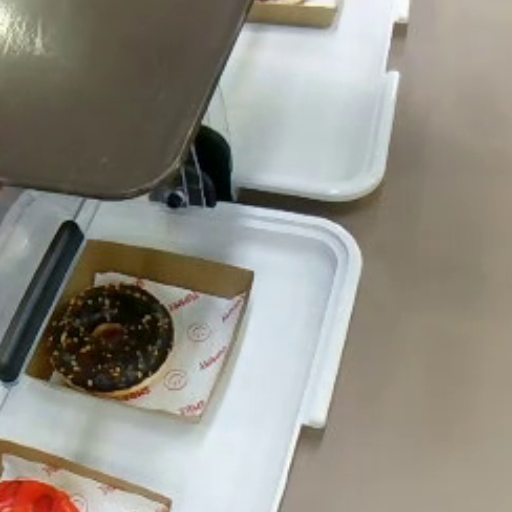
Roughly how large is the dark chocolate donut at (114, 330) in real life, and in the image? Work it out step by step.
True span ≈ 9.2 cm
Opposite edges: (68, 381), (153, 296)
Span in the image = √((153 - 68)² + (381 - 296)²) = 120 px
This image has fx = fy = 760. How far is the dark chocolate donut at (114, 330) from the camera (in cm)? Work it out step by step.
Depth = focal length · true span / span in the image = 760 · 9.2 / 120 = 58.3 cm
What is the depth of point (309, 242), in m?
0.590
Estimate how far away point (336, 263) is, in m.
0.574
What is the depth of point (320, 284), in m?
0.580
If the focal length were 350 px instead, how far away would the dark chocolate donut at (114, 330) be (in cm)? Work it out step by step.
Depth = focal length · true span / span in the image = 350 · 9.2 / 120 = 26.8 cm
